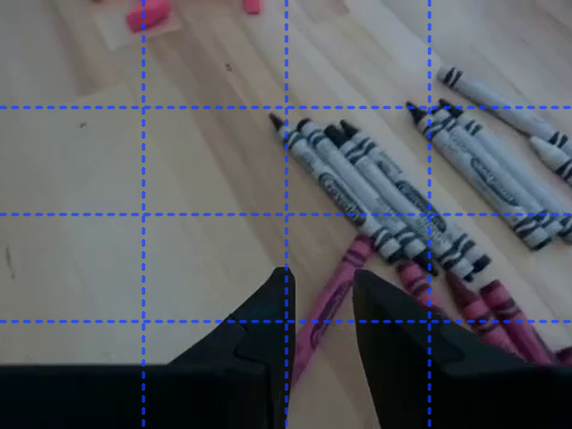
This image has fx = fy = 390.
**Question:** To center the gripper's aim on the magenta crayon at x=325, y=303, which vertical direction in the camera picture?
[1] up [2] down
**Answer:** 2

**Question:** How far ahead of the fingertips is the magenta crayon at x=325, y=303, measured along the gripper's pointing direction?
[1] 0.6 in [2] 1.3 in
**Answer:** 2

